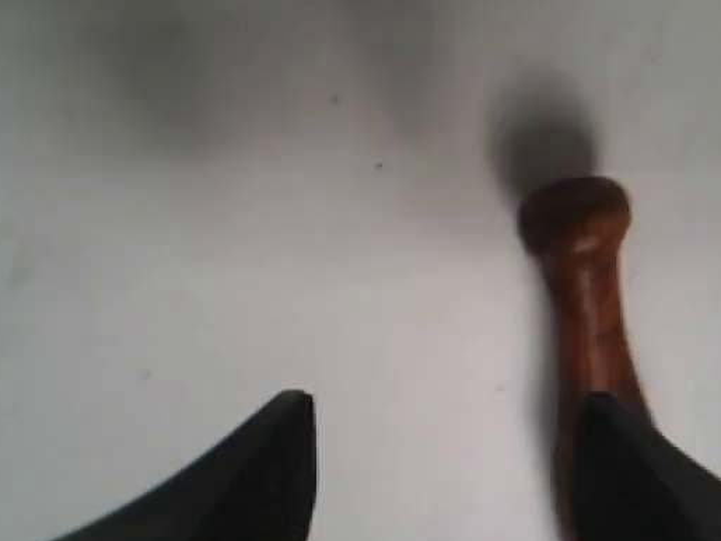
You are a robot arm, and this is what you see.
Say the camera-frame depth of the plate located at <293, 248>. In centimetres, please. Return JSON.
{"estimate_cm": null}
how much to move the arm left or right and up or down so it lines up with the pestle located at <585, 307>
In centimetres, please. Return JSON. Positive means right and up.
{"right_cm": 3.3, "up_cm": 1.4}
